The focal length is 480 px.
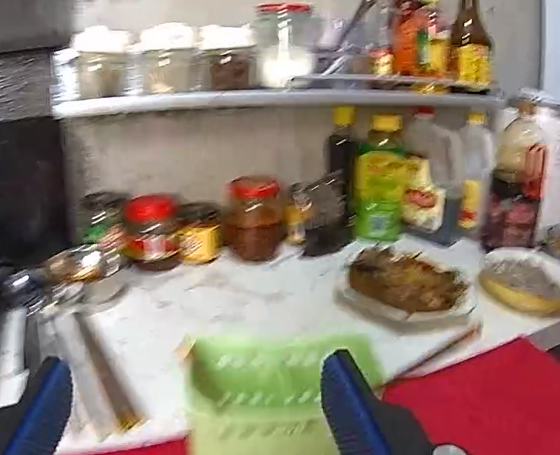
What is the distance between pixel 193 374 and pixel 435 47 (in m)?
0.72

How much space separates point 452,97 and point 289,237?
1.302 feet

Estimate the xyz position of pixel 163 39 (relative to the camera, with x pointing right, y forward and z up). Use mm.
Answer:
(-150, 600, 258)

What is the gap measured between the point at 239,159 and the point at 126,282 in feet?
0.94

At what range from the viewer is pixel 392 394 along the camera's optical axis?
500 millimetres

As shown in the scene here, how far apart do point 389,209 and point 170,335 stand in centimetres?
49.6

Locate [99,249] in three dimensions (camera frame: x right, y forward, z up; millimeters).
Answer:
(-275, 690, -33)

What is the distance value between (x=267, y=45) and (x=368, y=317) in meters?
0.42

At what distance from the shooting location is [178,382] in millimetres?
505

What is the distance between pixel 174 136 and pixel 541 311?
0.66 m

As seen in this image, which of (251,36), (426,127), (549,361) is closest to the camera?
(549,361)

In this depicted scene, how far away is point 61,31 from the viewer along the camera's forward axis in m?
0.62

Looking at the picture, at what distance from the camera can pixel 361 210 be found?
0.90 m

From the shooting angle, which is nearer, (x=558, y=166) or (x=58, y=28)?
(x=58, y=28)

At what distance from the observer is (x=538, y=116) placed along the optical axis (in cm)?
80.9

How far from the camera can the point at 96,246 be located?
2.290 ft

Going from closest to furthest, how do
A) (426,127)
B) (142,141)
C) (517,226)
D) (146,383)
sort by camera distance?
(146,383)
(142,141)
(517,226)
(426,127)

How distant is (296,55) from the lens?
69.0 centimetres

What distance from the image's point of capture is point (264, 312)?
65.9 cm

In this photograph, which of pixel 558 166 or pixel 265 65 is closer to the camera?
pixel 265 65

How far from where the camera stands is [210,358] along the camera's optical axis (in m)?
0.36

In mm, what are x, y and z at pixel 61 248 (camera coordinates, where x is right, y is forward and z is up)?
(-366, 741, -34)

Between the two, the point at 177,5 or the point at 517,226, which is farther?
the point at 517,226
